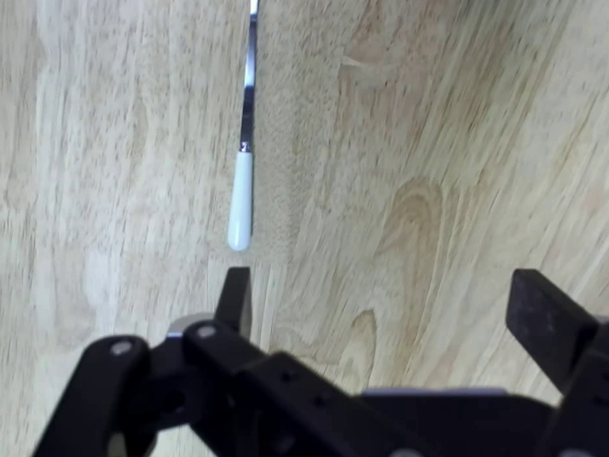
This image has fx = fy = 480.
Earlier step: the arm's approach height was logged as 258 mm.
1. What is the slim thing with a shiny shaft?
It is a metal utensil with a smooth handle, its tip out of view.
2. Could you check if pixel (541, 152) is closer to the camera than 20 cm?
No.
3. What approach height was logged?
258 mm
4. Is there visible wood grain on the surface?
Yes
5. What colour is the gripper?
Black
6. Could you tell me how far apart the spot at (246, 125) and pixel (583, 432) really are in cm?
21.7
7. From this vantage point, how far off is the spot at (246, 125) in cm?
26.0
